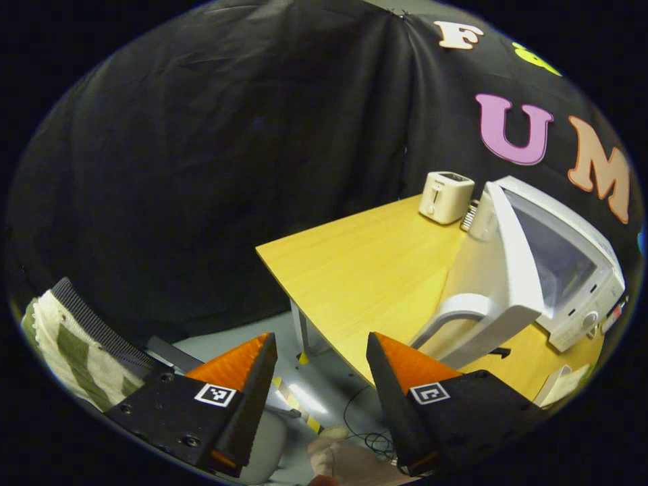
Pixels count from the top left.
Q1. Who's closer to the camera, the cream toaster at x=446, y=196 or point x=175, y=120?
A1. Point x=175, y=120

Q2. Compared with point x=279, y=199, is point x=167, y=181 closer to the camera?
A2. Yep

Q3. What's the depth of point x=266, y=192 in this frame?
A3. About 63.1 centimeters

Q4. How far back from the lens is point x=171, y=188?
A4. About 46.5 centimeters

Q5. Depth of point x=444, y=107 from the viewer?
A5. About 61.9 centimeters

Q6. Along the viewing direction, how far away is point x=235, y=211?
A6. About 61.7 centimeters

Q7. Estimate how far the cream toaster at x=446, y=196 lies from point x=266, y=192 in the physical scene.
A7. About 55.4 centimeters

